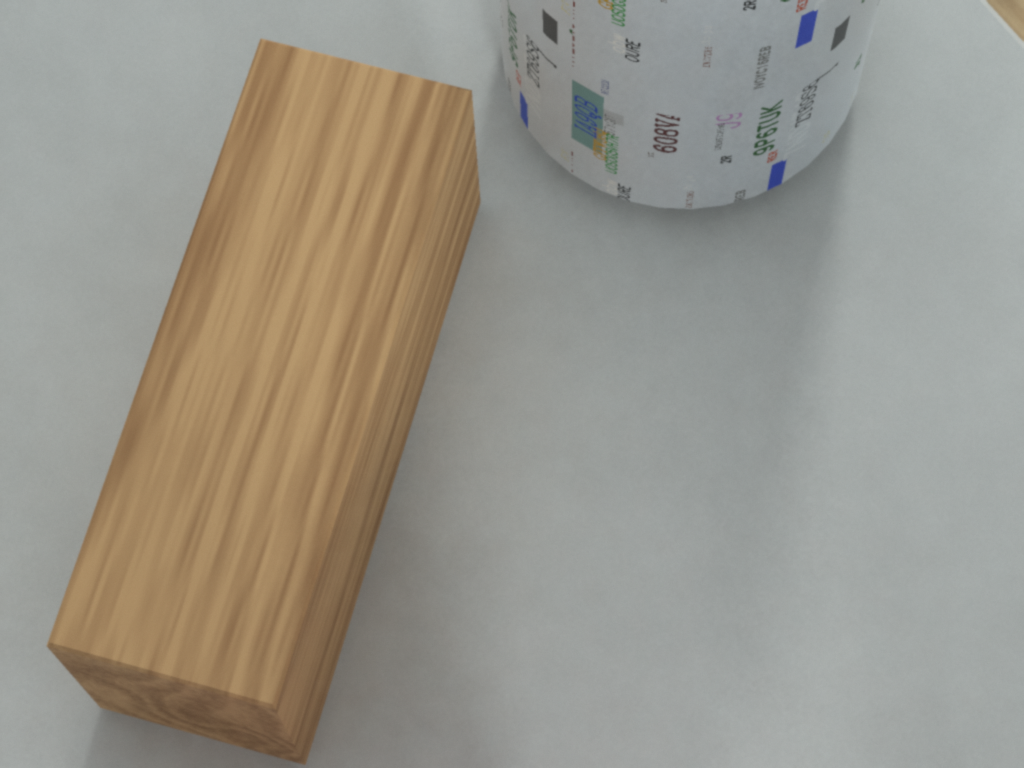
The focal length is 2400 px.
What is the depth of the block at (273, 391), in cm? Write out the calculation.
Actual size ≈ 13.2 cm
Endpoints: (169, 726), (374, 67)
Apparent size = sqrt((374 - 169)^2 + (726 - 67)^2) = 690 px
Depth = focal length * actual size / apparent size = 2400 * 13.2 / 690 = 45.9 cm
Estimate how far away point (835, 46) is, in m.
0.449
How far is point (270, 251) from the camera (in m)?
0.443
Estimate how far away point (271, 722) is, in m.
0.429
